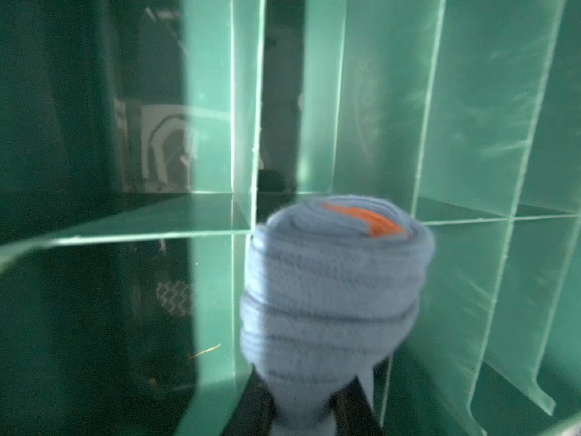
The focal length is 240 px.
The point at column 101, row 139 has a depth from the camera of 11.9 centimeters.
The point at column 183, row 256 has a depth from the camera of 13.8 centimeters.
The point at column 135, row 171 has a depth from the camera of 12.5 centimeters.
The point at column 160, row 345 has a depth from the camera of 14.5 centimeters.
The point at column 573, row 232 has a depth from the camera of 13.3 centimeters.
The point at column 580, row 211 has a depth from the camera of 13.0 centimeters.
